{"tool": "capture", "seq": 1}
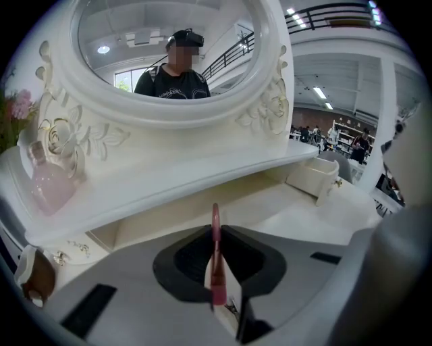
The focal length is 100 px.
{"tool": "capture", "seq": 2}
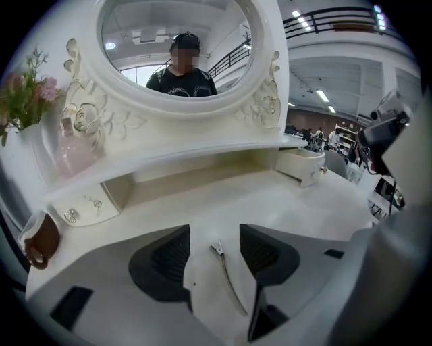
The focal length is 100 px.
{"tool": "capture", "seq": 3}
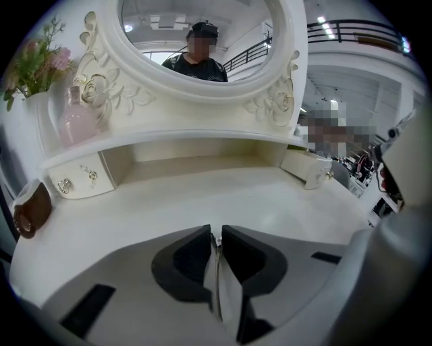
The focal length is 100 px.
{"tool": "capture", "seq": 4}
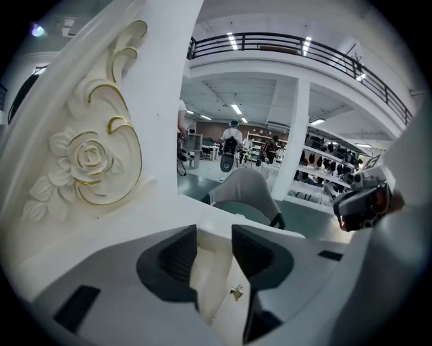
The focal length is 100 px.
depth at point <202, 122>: 437.7 cm
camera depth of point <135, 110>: 15.3 cm
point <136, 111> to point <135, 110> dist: 0.3 cm
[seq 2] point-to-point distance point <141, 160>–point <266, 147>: 23.5 cm
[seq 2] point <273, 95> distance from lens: 28.4 cm
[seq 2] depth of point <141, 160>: 12.1 cm
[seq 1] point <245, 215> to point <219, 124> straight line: 18.9 cm
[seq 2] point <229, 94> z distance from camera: 22.1 cm
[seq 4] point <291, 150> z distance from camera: 163.1 cm
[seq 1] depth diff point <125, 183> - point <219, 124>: -9.1 cm
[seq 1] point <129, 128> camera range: 13.2 cm
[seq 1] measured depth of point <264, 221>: 15.9 cm
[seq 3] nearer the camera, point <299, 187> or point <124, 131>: Point <124, 131>
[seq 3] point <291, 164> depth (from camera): 24.0 cm
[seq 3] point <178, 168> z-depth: 22.0 cm
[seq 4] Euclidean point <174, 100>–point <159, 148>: 14.7 cm
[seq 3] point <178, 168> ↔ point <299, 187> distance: 29.2 cm
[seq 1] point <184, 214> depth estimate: 18.1 cm
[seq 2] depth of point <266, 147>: 20.6 cm
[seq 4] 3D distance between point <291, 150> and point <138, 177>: 221.7 cm
